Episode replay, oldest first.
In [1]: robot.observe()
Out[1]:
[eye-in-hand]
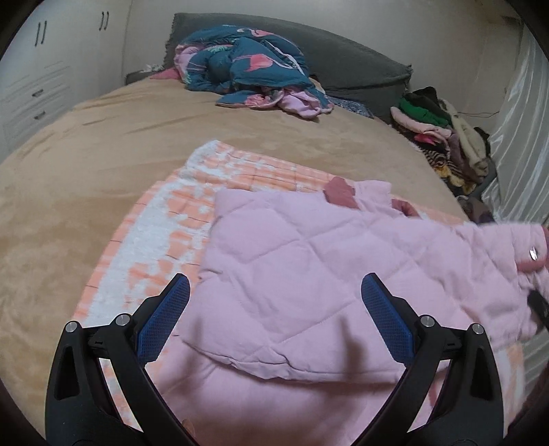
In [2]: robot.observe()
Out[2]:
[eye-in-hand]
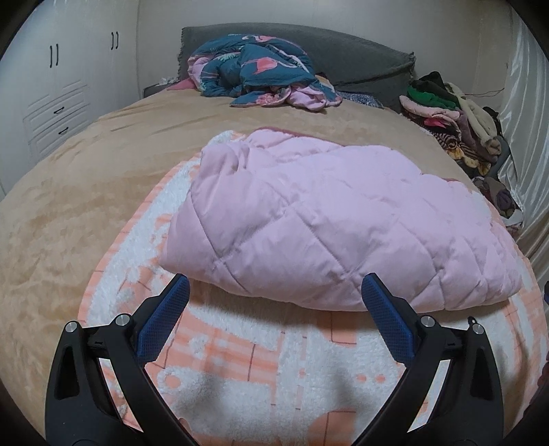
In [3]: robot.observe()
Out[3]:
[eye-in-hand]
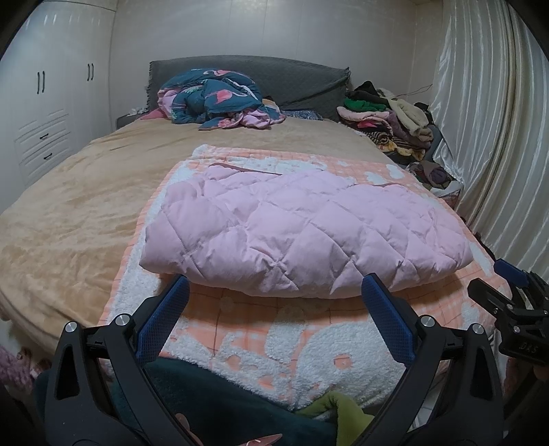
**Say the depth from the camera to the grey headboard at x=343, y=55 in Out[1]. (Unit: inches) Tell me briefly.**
It's about 50.5 inches away.

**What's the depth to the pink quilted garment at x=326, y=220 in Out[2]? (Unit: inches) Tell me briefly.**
Around 6.5 inches.

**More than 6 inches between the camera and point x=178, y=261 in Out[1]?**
yes

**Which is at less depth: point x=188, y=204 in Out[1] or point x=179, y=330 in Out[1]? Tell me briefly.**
Point x=179, y=330 in Out[1], it seems.

